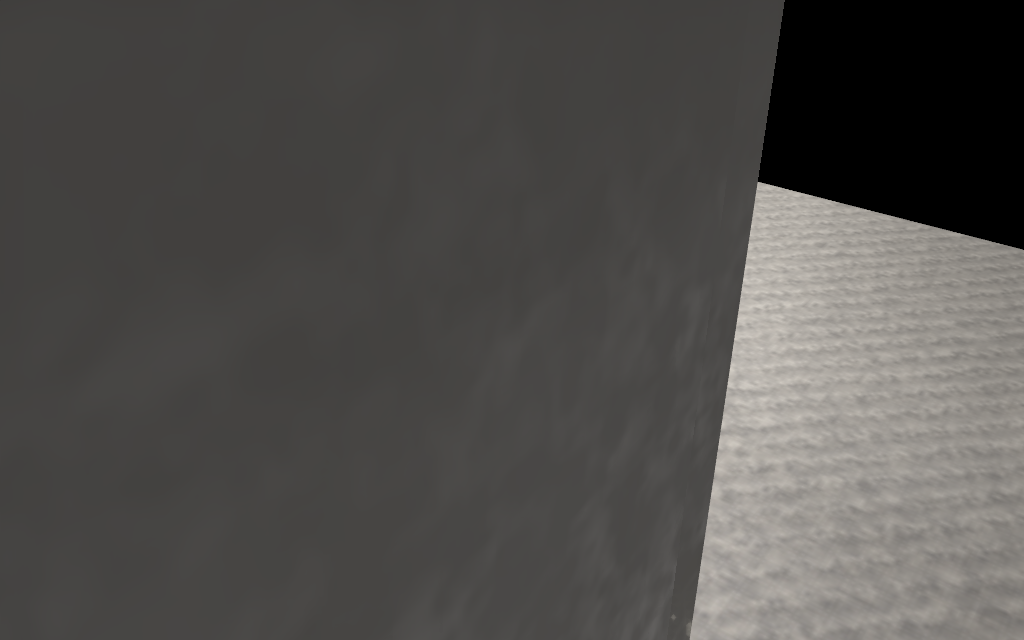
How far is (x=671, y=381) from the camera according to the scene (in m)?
0.606

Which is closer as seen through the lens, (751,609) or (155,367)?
(155,367)

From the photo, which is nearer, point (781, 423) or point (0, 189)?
point (0, 189)

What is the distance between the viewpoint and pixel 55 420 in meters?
0.252

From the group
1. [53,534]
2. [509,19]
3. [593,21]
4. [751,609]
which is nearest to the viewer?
[53,534]

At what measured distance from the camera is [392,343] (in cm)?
35.9

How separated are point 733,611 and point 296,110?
1459mm

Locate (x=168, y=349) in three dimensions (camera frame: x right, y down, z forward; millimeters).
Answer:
(-102, 9, 275)

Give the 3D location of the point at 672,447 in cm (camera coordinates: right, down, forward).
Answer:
(11.3, 8.9, 64.8)

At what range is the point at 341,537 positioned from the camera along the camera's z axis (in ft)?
1.223

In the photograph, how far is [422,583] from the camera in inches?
17.13

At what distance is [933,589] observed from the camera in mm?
1602

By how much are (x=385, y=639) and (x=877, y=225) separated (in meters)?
2.754

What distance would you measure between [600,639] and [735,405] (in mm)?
1471

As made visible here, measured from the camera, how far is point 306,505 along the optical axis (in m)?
0.349

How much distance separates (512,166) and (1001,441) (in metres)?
1.905

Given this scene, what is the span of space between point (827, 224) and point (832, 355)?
77.2 cm

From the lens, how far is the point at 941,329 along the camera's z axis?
2.340m

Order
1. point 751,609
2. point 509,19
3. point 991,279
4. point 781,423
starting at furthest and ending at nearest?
point 991,279 → point 781,423 → point 751,609 → point 509,19

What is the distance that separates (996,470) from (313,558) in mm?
1857

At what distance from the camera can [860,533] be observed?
5.637 ft

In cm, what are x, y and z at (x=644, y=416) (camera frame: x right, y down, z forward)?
(8.4, 6.1, 58.9)

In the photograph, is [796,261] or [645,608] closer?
[645,608]
